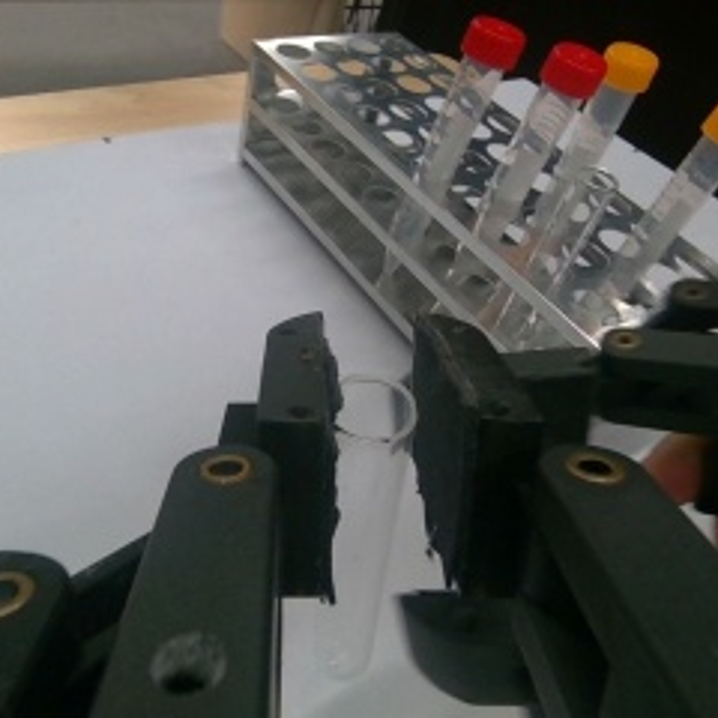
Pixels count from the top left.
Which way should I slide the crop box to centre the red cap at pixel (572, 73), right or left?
right
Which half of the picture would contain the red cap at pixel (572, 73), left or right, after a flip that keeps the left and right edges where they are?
right
